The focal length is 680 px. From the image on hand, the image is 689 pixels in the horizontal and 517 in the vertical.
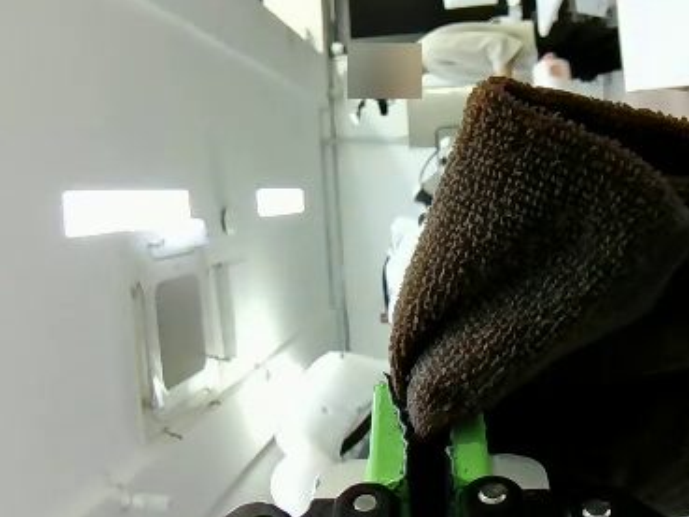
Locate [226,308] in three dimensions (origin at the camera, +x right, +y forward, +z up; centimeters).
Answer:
(-64.3, 369.0, -27.7)

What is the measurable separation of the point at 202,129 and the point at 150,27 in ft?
2.237

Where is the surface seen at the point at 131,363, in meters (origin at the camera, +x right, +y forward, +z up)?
(-0.909, 2.801, -0.449)

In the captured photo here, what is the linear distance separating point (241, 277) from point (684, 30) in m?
3.446

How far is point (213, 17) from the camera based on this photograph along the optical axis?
358.5 centimetres

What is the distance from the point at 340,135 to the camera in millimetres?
5441

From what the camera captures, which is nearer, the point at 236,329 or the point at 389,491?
the point at 389,491

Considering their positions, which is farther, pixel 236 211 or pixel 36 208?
pixel 236 211

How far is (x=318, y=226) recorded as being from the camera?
17.189 ft

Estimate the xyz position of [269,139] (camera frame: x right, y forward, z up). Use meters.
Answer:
(-0.493, 4.395, 0.773)

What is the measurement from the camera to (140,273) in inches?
114.37

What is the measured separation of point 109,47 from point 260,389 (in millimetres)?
2205

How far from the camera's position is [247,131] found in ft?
13.203

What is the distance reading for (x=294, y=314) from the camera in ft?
15.260

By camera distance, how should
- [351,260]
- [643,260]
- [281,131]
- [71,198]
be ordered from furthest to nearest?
[351,260] > [281,131] > [71,198] > [643,260]

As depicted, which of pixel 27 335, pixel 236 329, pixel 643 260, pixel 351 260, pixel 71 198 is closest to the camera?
pixel 643 260

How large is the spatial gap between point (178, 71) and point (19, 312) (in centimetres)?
158.8

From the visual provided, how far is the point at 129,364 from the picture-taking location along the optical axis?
109.56 inches

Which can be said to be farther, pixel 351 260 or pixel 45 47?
pixel 351 260

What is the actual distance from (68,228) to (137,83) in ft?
2.698

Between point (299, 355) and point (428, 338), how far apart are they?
15.087 feet

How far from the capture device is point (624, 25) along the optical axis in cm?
67.1

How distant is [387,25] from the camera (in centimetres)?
552.2
